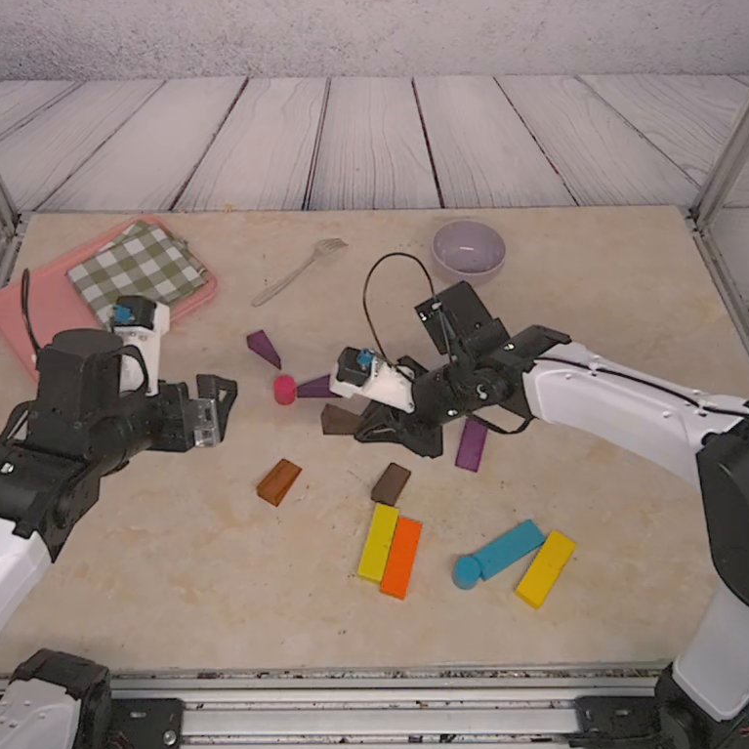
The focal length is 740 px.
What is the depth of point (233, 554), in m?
0.874
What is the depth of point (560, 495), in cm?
92.1
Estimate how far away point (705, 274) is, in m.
1.157
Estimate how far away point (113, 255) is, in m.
1.162
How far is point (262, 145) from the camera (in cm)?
117.3
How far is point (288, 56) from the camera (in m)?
1.056
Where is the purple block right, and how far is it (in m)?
(471, 452), 0.949 m
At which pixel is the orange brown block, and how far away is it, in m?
(275, 487), 0.911 m
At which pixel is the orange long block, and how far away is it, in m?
(399, 568), 0.856 m
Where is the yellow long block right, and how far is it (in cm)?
(544, 569), 85.0 cm
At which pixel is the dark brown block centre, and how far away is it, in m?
(393, 478), 0.929 m
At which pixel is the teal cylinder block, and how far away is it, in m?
(527, 536), 0.886 m
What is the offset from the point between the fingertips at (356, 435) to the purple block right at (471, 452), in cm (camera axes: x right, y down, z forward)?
15.2, 4.2, 8.7
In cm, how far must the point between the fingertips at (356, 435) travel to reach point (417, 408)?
11.0
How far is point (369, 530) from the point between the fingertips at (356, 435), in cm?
12.1
